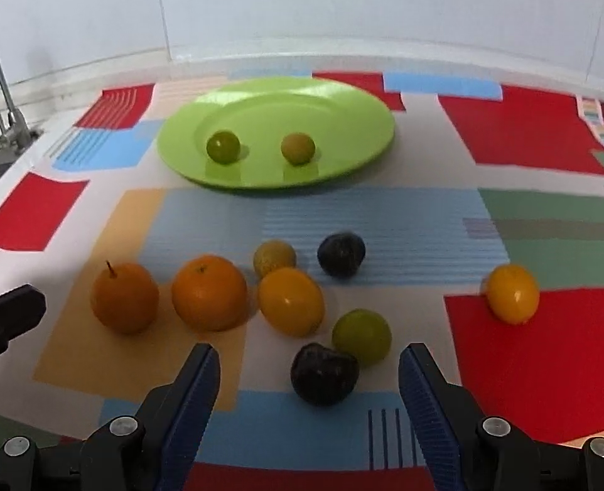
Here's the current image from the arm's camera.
Operator: What's the distance to the spot at pixel column 441, row 453 from the camera position? No need to be exact.
Robot: 7 centimeters
Operator: what is distance of the dark plum at pixel column 324, row 372 to the camera
No need to be exact.
Robot: 16 centimeters
Operator: What's the depth to the green fruit at pixel column 361, row 338? No need to be exact.
Robot: 18 centimeters
Operator: Which object has the greater depth, the green plate at pixel column 354, row 110 or the spot at pixel column 538, row 423?
Robot: the green plate at pixel column 354, row 110
Operator: Estimate the extra distance from the camera to the spot at pixel column 177, row 195 compared with the spot at pixel column 600, row 324. No need to be exact.
Robot: 11 centimeters
Operator: I want to know how far the spot at pixel column 388, row 471 is from the camera. No need to be exact.
Robot: 15 centimeters
Operator: So is the spot at pixel column 264, row 304 further from the camera than 10 centimeters, would you say?
Robot: yes
Operator: What's the range from the camera to the spot at pixel column 350, row 177? No need to be exact.
Robot: 30 centimeters
